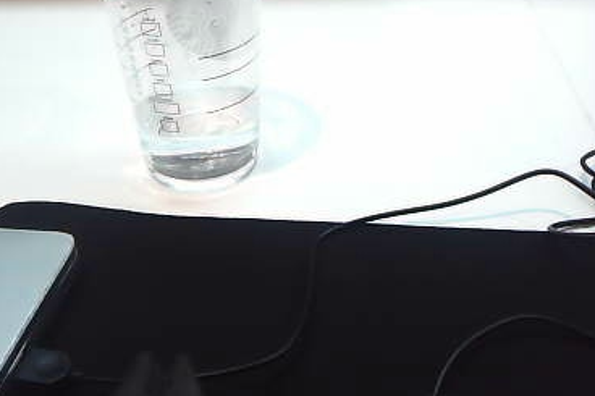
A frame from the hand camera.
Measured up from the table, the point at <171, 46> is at 90 mm.
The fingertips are 156 mm off the table.
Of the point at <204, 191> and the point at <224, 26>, the point at <204, 191> is lower.
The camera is 234 mm above the table.
